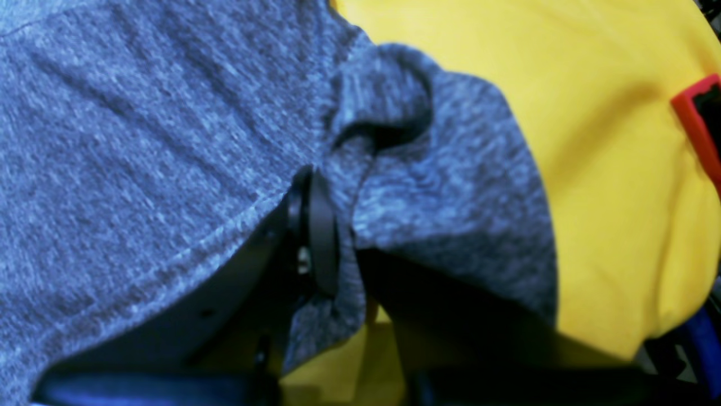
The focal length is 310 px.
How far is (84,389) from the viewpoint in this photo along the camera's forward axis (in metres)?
0.038
